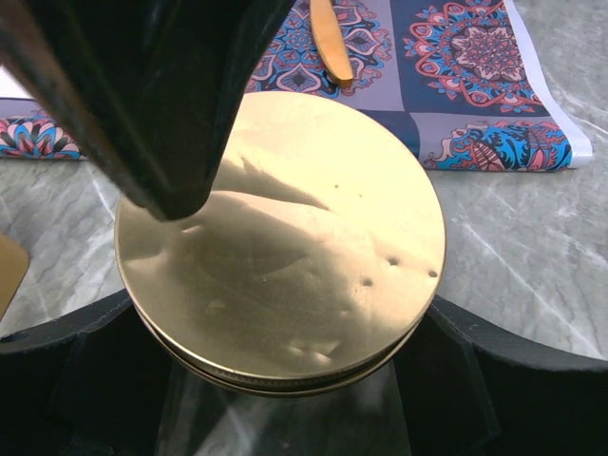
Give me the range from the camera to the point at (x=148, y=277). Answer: 8 cm
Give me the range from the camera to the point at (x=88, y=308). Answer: 10 cm
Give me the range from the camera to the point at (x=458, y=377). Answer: 8 cm
